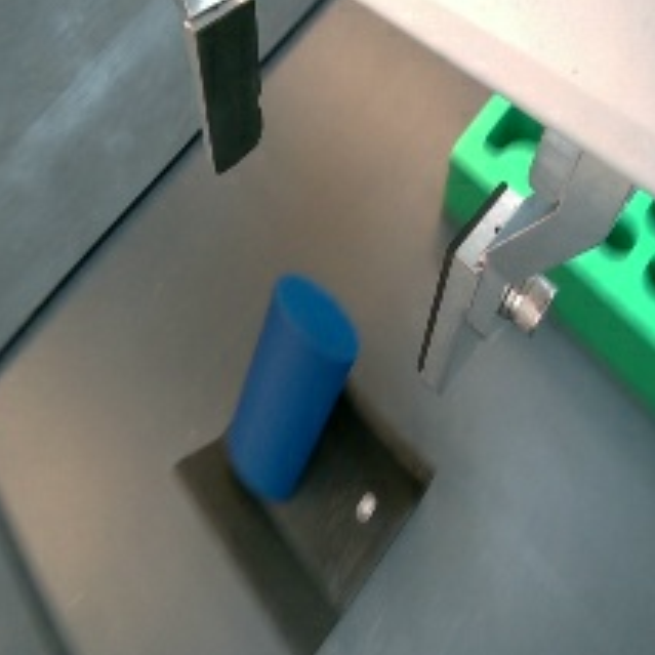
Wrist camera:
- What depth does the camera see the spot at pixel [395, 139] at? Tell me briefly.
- The spot at pixel [395, 139] lies at roughly 0.391 m from the camera.
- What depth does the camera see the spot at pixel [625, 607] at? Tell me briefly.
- The spot at pixel [625, 607] lies at roughly 0.286 m from the camera.
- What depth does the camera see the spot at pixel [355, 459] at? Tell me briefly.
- The spot at pixel [355, 459] lies at roughly 0.318 m from the camera.
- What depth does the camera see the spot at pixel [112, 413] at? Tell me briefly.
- The spot at pixel [112, 413] lies at roughly 0.351 m from the camera.
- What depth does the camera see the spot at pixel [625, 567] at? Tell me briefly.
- The spot at pixel [625, 567] lies at roughly 0.292 m from the camera.
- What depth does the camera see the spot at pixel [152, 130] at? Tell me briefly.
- The spot at pixel [152, 130] lies at roughly 0.391 m from the camera.
